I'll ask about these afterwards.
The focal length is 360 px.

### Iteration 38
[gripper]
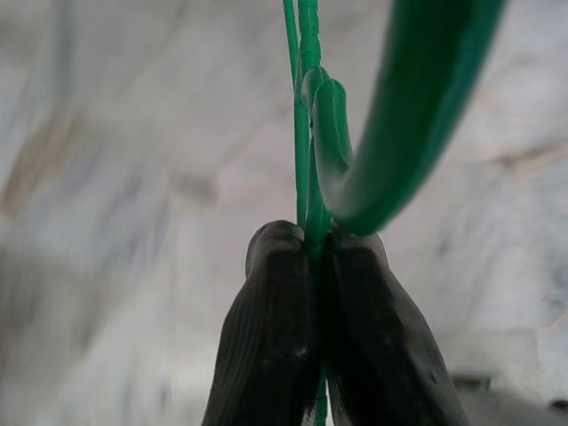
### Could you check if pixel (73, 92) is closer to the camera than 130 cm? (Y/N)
Y.

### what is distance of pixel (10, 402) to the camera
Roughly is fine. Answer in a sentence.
Its depth is about 78 cm.


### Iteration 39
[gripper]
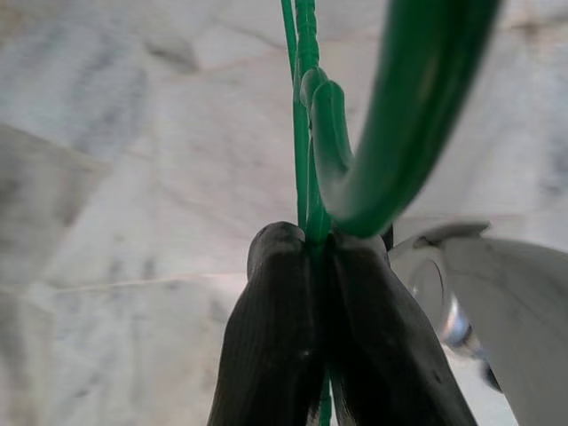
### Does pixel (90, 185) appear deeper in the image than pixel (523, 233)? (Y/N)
Y.

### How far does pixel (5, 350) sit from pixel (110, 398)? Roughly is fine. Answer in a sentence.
I'd say 27 cm.

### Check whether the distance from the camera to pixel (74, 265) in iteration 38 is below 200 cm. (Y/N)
Y.

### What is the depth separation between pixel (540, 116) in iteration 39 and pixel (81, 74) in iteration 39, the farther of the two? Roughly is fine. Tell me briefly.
Looks like 17 cm.

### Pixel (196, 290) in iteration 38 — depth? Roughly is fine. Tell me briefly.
About 73 cm from the camera.

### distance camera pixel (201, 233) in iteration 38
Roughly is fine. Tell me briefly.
76 cm from the camera.

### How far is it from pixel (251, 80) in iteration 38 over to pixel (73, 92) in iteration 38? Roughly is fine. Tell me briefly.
Estimated: 44 cm.

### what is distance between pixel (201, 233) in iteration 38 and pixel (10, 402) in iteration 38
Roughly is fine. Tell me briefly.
56 cm or so.

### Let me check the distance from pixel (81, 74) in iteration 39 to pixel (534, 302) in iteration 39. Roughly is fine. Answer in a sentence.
They're about 89 cm apart.

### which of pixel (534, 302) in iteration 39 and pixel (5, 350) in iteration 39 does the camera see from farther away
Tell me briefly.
Pixel (5, 350) in iteration 39.

